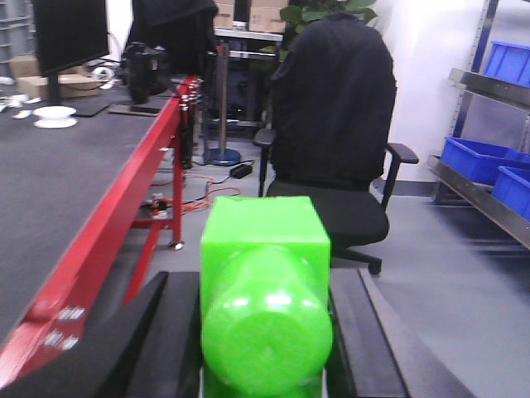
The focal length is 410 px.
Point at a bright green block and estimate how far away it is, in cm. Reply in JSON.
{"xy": [265, 290], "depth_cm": 8.2}
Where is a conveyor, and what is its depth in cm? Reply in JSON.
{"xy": [58, 183], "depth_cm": 86.0}
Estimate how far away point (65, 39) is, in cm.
119.0
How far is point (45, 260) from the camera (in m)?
0.61
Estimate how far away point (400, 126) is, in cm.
257.0
